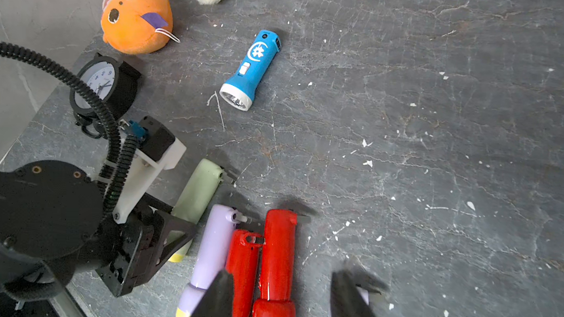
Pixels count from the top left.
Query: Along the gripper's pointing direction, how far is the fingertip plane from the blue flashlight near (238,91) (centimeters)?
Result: 28.5 centimeters
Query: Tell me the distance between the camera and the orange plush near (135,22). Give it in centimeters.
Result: 42.1 centimeters
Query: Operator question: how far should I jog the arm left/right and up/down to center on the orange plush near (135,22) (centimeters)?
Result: left 23.4 centimeters and up 3.6 centimeters
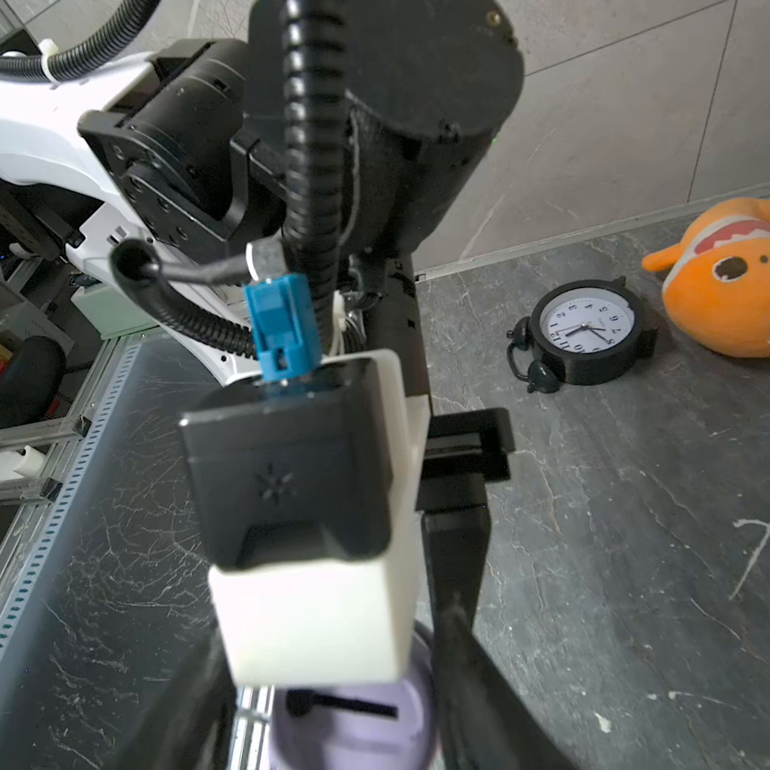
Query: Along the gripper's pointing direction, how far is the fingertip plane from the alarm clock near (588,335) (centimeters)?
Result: 35.8 centimeters
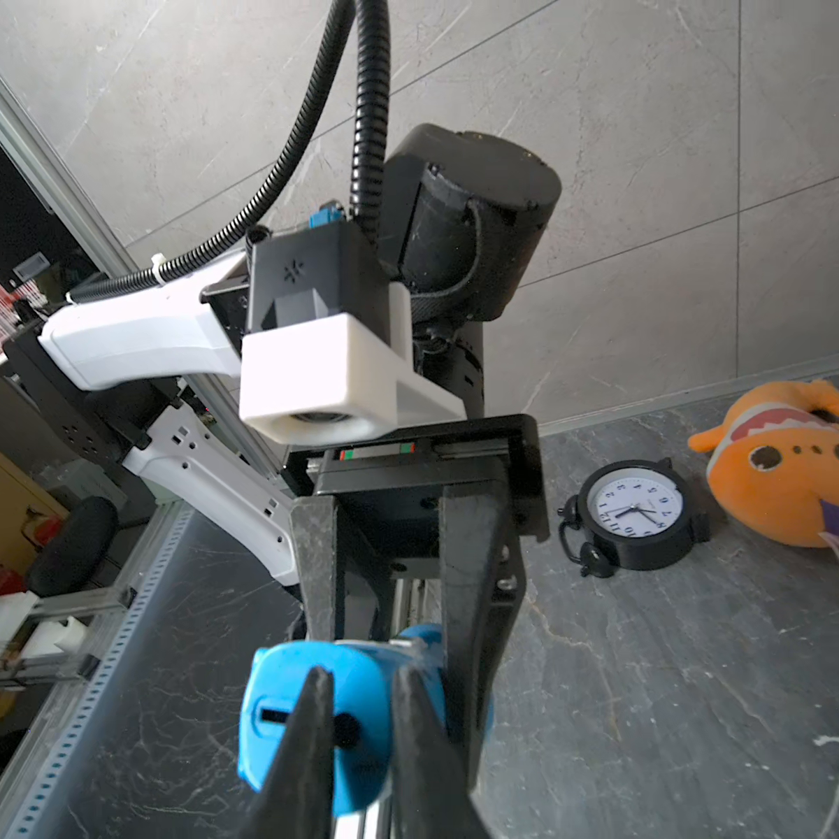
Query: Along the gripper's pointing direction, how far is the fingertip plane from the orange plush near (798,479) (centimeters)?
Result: 25.8 centimeters
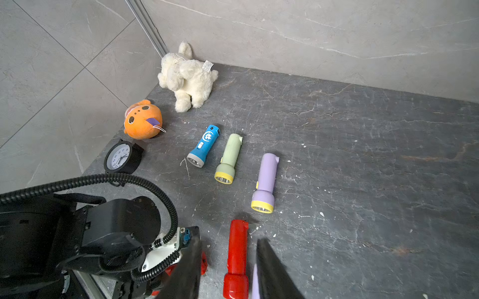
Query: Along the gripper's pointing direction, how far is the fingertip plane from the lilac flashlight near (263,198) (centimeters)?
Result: 19.8 centimeters
